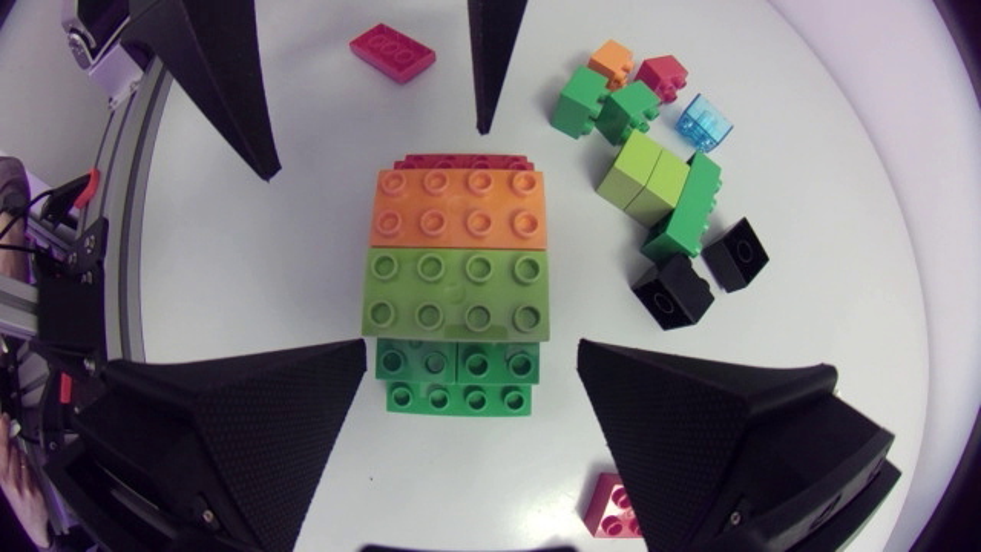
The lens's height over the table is 17.1 cm.
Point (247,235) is 0.0 cm above the table.
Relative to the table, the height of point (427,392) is 2.2 cm.
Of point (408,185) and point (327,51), point (327,51) is lower.
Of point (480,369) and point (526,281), point (526,281) is higher.
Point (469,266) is 6.1 cm above the table.
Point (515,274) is 6.0 cm above the table.
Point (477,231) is 6.1 cm above the table.
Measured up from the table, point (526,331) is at 6.0 cm.
